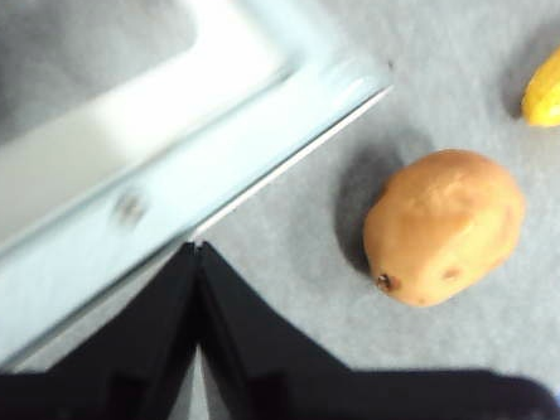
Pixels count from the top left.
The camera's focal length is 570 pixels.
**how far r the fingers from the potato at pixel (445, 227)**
The separation between the fingertips and the potato at pixel (445, 227) measures 0.176 m.

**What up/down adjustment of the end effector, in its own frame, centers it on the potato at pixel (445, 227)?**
The up/down offset of the potato at pixel (445, 227) from the tool axis, in the gripper's own frame, is 0.054 m down.

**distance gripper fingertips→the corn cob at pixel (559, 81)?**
The gap between the jaw tips and the corn cob at pixel (559, 81) is about 0.340 m.

